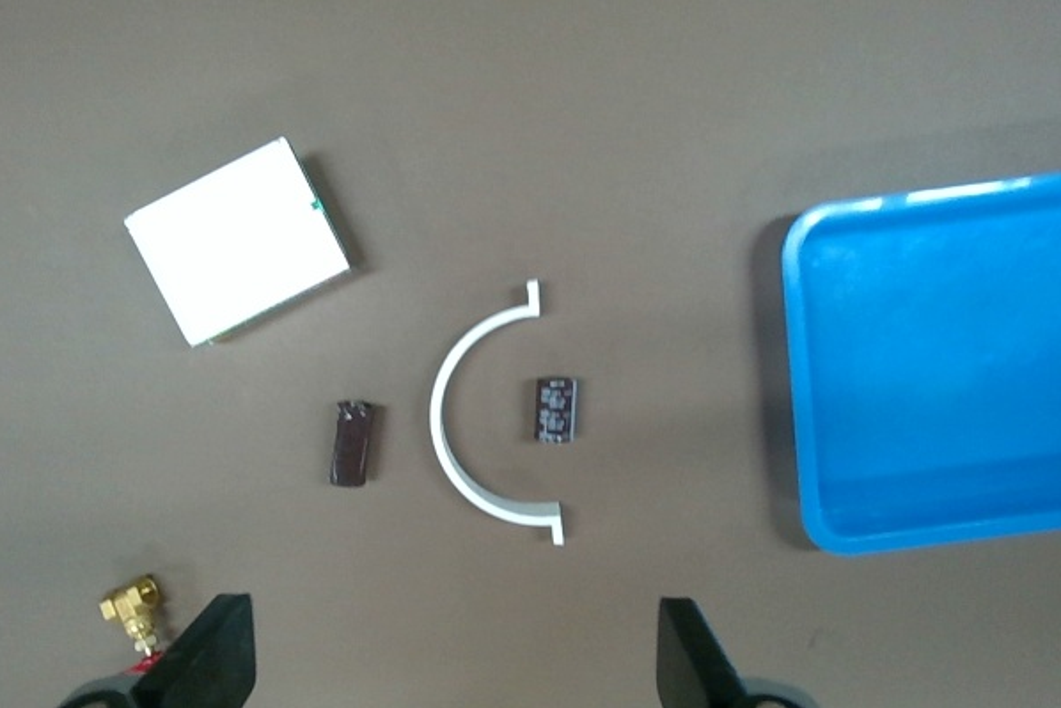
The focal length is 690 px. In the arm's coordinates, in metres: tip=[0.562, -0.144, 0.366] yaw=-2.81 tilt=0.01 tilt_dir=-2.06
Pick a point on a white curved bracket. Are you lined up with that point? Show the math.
White curved bracket: at (511, 510)
Spot straight below the gripper: (484, 415)
Error right in the image ≈ 0.020 m
Error up in the image ≈ -0.071 m
Image right, in the arm's axes = (cos(yaw), sin(yaw)) = (cos(-2.81), sin(-2.81)) = (-0.946, -0.326)
Image up, in the arm's axes = (-sin(yaw), cos(yaw)) = (0.326, -0.946)
Move = error right × image right + error up × image up = 0.020 × (-0.946, -0.326) + (-0.071) × (0.326, -0.946) = (-0.042, 0.061) m
Target = tip + move = (0.562, -0.144) + (-0.042, 0.061) = (0.520, -0.083) m
Distance to move = √((-0.042)² + 0.061²) = 0.074 m
Lined up (within 0.02 m)? 0.074 ≥ 0.02, so no
